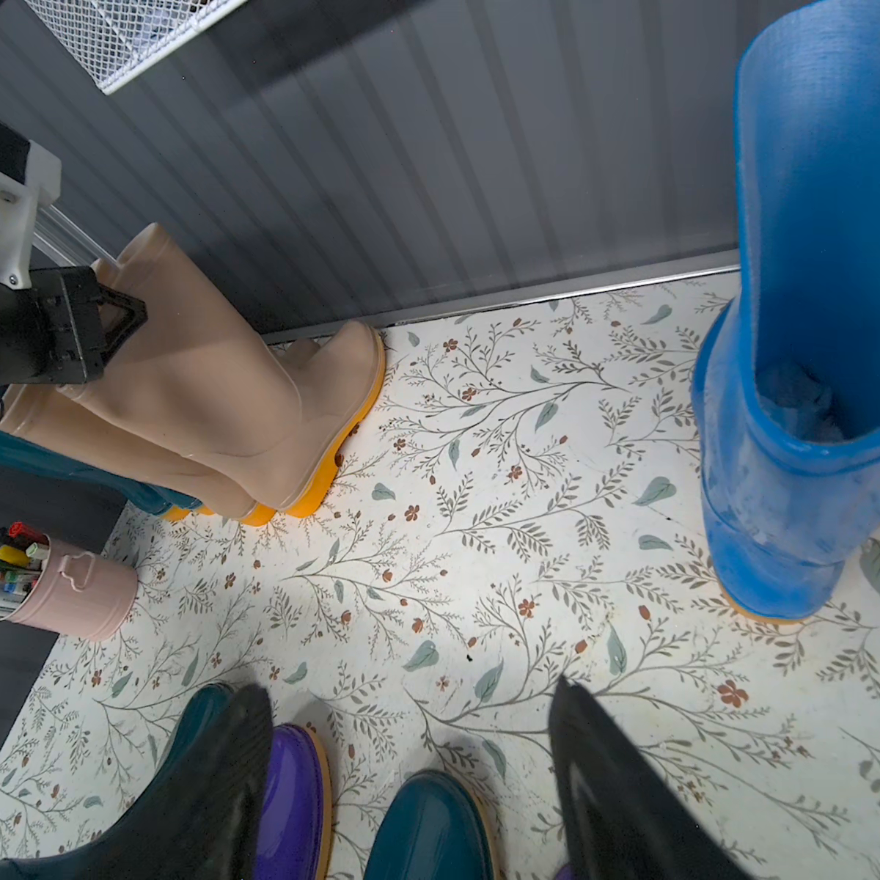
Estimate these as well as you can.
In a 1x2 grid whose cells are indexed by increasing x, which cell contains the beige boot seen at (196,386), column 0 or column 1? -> column 0
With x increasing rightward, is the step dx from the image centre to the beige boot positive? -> no
